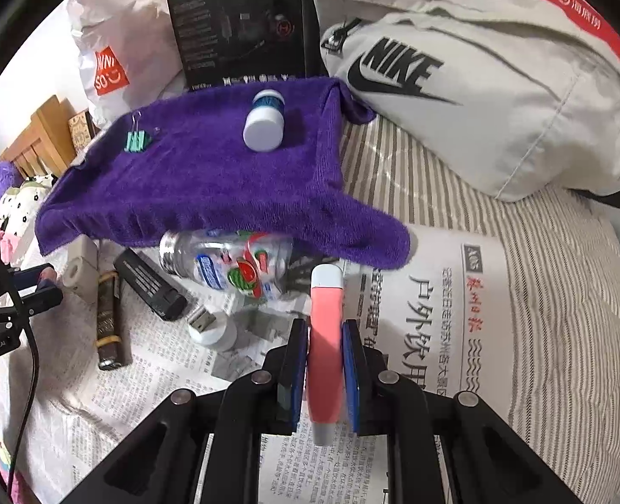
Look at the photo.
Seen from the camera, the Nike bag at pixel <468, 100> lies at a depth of 14.9 centimetres.
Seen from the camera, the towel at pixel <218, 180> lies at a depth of 21.3 centimetres.
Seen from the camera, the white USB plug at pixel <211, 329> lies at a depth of 12.3 centimetres.
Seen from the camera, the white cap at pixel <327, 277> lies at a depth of 12.9 centimetres.
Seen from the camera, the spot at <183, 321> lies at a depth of 14.9 centimetres.
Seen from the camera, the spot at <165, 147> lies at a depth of 26.0 centimetres.
